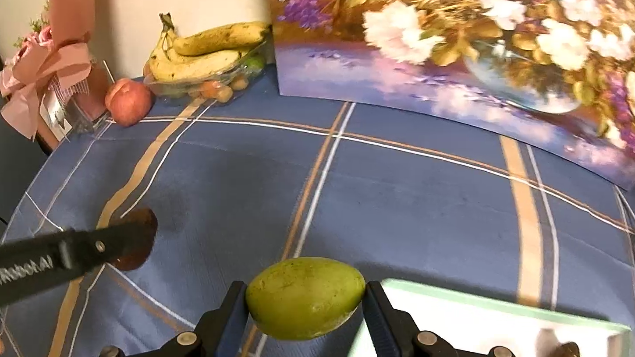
Measured across, the green mango at (300,297) comes to 3.5 cm.
The white tray lies at roughly 15.8 cm from the camera.
